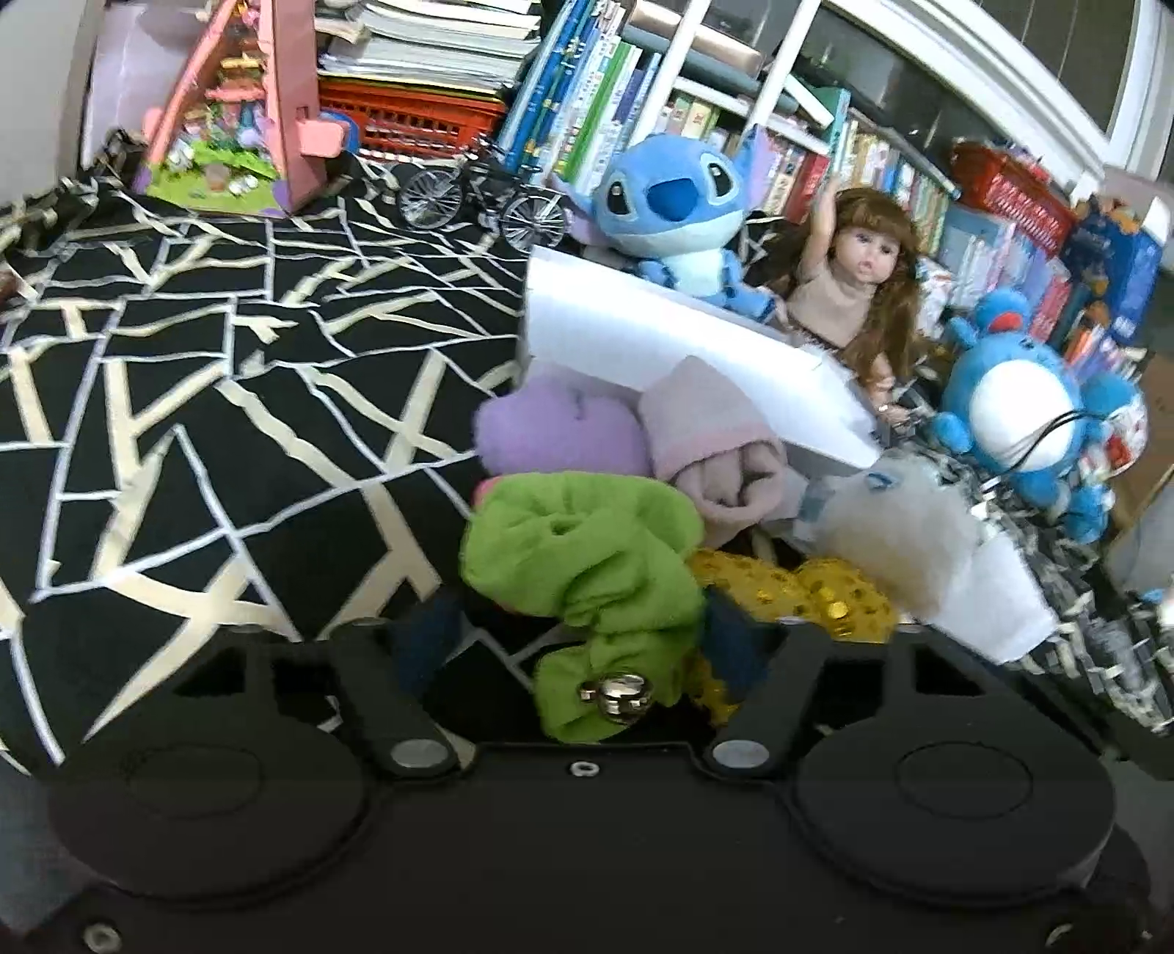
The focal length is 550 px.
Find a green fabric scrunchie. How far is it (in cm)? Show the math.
Pixel: (593, 551)
Opposite edges: (507, 606), (702, 608)
Apparent size = √((702 - 507)² + (608 - 606)²) = 195 px
Actual size ≈ 4.8 cm
Depth = focal length × actual size / apparent size = 550 × 4.8 / 195 = 13.5 cm
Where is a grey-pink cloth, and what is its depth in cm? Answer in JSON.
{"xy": [711, 445], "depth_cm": 20.3}
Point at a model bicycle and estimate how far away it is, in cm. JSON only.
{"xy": [527, 216], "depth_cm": 52.0}
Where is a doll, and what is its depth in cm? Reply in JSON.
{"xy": [845, 273], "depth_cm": 50.9}
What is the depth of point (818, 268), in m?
0.53
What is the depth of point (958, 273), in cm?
59.5
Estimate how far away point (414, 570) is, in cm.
17.5
